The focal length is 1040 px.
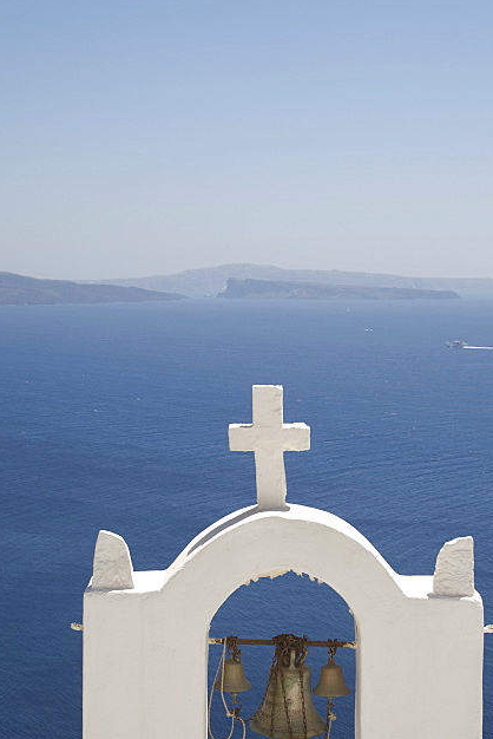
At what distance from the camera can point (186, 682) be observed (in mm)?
5168

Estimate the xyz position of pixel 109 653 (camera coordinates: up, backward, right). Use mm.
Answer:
(-1426, -5176, -689)

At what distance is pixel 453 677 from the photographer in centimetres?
518

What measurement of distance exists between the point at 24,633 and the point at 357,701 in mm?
32555

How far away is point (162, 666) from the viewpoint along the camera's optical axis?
17.0 ft

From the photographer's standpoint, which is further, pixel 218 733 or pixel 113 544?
pixel 218 733

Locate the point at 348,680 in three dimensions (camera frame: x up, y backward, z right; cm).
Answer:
(-913, -2996, 298)

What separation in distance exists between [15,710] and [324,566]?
27594mm

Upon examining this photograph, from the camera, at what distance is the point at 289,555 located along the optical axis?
17.1 feet

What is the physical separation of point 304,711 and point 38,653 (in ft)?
99.0

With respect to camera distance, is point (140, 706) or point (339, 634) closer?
point (140, 706)

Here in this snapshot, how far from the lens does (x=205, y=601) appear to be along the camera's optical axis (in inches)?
204

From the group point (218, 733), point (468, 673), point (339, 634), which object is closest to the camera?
point (468, 673)

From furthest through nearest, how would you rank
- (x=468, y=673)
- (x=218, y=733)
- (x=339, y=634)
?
(x=339, y=634) > (x=218, y=733) > (x=468, y=673)

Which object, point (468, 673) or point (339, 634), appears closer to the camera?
point (468, 673)

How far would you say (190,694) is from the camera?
17.0 feet

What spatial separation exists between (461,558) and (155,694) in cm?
169

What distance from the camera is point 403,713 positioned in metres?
5.20

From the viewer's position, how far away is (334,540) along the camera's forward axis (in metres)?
5.19

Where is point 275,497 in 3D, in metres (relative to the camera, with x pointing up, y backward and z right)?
(-0.67, -5.36, 0.15)

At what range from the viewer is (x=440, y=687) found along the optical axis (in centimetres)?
518

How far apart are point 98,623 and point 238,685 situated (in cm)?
113

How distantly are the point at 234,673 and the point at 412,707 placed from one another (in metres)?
1.15
